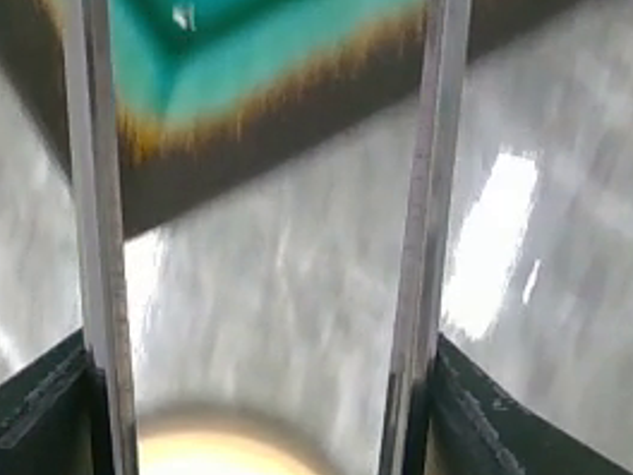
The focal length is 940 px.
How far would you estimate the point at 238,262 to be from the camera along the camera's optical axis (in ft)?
1.05

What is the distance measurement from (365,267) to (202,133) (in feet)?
0.24

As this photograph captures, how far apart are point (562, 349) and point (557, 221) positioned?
0.150 feet

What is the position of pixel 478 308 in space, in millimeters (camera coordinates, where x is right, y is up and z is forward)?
(56, -24, 325)

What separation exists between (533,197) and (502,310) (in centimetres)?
4.1

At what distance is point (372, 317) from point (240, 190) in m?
0.07

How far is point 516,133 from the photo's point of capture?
311mm

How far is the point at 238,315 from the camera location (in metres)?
0.32

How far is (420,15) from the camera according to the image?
0.28m

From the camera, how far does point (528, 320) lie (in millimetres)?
326

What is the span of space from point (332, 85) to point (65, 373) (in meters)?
0.18

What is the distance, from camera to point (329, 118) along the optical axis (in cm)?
28.7

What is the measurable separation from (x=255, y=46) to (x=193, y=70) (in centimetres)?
2.1

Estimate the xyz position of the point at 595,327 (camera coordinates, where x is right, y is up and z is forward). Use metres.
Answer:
(0.097, -0.031, 0.327)

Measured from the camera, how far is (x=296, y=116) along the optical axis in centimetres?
28.9

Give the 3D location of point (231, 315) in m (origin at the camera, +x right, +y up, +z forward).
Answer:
(-0.029, -0.027, 0.324)

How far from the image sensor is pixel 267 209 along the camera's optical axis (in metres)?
0.32

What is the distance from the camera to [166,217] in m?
0.29
